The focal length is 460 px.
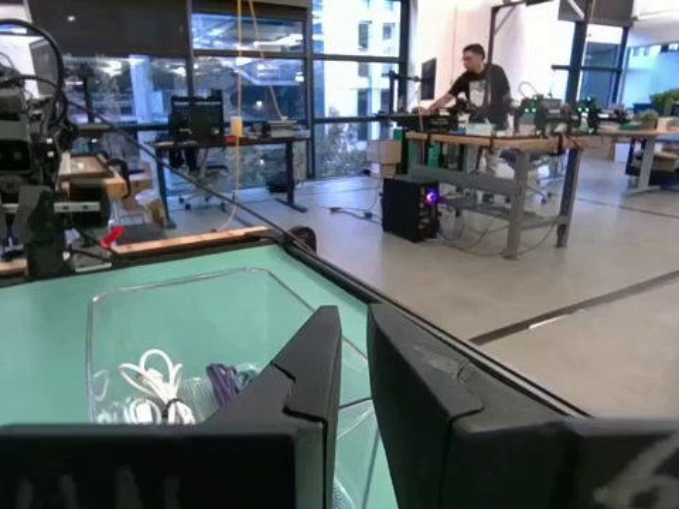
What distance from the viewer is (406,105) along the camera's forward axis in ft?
14.81

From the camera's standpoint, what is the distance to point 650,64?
4.86 m

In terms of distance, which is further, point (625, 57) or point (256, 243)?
point (625, 57)

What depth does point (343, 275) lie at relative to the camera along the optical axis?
0.64m

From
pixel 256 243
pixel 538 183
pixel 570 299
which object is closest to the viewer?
pixel 256 243

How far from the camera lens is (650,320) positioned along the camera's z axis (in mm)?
2337

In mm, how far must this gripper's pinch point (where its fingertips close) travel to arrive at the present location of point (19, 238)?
498

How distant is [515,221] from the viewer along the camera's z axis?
3.17 meters

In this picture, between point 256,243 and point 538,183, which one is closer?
point 256,243

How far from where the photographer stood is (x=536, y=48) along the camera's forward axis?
3836 mm

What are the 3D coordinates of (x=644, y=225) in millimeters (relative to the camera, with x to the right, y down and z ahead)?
(2570, -246, 3963)

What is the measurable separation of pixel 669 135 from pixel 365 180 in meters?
2.84

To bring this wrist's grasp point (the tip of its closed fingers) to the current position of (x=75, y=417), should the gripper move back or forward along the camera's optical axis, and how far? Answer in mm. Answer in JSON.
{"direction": "forward", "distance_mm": 256}

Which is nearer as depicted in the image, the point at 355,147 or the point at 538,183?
the point at 538,183

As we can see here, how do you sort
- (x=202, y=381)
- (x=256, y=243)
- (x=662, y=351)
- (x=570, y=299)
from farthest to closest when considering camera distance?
(x=570, y=299) > (x=662, y=351) > (x=256, y=243) > (x=202, y=381)

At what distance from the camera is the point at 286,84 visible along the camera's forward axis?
445.9cm

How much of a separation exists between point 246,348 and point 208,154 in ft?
12.77

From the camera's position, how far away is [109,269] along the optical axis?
2.233ft

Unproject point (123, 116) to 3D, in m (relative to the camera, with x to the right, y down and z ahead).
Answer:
(-1.786, -1.142, 3.691)

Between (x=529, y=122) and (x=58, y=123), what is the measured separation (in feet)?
11.22

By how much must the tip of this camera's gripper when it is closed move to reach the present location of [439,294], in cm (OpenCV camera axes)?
(55.4, 20.9, 252.0)

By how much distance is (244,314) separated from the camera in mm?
434

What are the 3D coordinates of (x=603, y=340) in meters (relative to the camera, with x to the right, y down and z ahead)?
(1.207, 0.392, 2.151)

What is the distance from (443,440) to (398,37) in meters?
5.59

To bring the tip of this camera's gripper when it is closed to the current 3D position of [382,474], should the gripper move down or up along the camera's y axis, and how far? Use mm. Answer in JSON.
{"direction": "down", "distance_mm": 132}

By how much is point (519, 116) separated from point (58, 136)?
3420 millimetres

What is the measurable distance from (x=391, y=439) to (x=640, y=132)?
4496mm
